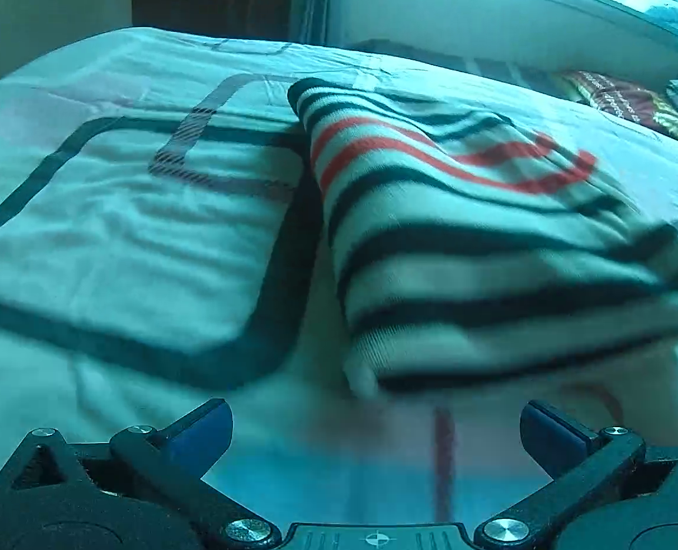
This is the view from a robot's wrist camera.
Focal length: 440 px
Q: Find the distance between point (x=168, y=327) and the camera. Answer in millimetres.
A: about 206 millimetres
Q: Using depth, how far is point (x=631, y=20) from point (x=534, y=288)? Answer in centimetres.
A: about 226.8 centimetres
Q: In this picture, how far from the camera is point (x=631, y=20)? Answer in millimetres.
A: about 1535 millimetres
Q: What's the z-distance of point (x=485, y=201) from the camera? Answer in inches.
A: about 9.0 inches
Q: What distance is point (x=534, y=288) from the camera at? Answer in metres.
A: about 0.193 metres
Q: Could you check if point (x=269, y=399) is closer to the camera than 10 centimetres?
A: no
